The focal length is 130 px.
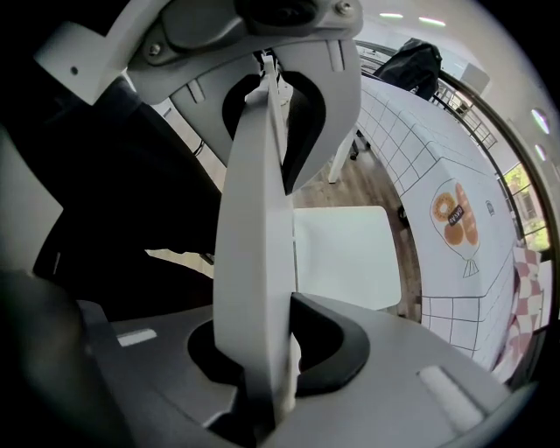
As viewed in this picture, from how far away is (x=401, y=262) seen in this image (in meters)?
0.740

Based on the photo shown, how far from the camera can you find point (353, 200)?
93.5cm

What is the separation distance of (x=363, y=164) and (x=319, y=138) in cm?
132.5

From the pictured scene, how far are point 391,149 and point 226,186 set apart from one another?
0.505 m

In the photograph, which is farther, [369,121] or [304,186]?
[304,186]

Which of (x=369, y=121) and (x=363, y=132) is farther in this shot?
(x=363, y=132)

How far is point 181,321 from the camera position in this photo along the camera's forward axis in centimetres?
4.5

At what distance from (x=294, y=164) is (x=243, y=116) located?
50 mm

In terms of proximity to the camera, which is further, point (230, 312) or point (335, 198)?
point (335, 198)

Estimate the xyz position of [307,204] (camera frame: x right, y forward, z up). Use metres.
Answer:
(0.207, 0.966, 0.174)

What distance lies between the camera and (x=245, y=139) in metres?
0.067

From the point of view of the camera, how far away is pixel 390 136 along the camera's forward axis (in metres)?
0.290

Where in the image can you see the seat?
[346,255]

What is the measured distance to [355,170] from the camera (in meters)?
1.018

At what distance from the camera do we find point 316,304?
0.079 metres

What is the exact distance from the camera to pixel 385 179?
97.1 centimetres

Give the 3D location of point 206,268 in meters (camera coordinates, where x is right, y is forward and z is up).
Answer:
(-0.527, 0.853, -0.290)
